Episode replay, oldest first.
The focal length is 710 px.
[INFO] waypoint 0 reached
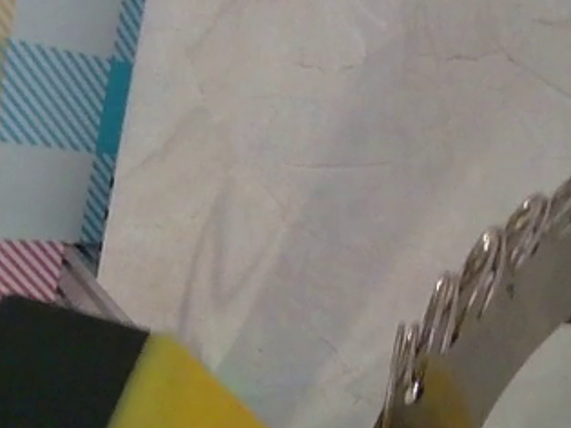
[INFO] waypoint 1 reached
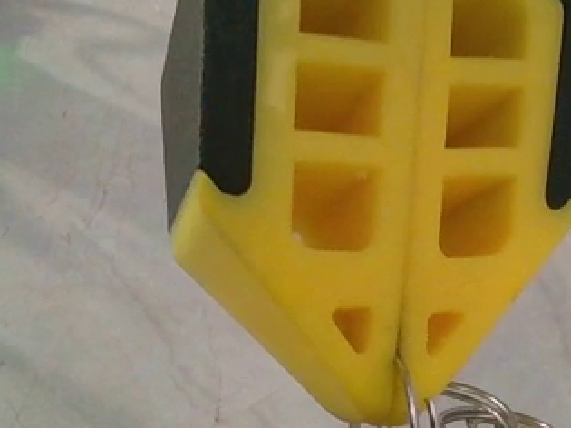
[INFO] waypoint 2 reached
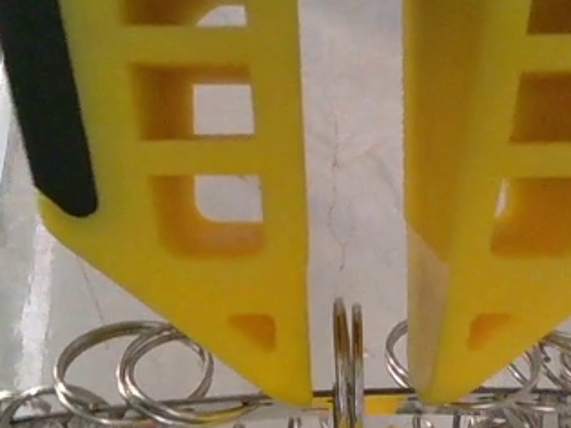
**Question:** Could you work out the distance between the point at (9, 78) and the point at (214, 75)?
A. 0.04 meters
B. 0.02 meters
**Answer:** B

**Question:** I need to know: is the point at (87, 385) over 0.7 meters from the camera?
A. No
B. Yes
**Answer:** A

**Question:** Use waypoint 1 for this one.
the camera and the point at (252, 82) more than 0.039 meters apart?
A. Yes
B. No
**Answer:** A

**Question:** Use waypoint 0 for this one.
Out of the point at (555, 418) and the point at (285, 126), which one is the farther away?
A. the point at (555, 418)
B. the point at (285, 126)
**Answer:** B

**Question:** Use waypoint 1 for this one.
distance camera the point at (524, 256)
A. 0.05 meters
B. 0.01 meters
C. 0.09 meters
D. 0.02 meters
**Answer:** C

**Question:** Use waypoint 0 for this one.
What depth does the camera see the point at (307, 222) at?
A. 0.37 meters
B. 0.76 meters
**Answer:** A

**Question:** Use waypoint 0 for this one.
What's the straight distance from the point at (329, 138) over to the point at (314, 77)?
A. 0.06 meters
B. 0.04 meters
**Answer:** B

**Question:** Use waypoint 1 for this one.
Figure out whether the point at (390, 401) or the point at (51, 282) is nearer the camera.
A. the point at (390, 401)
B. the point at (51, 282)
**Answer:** A

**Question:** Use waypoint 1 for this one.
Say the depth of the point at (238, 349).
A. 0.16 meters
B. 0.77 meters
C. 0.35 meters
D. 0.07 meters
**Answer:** C

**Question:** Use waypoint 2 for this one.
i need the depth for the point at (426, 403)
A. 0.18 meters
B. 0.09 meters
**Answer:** B

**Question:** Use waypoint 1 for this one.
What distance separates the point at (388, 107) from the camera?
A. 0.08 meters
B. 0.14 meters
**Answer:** A

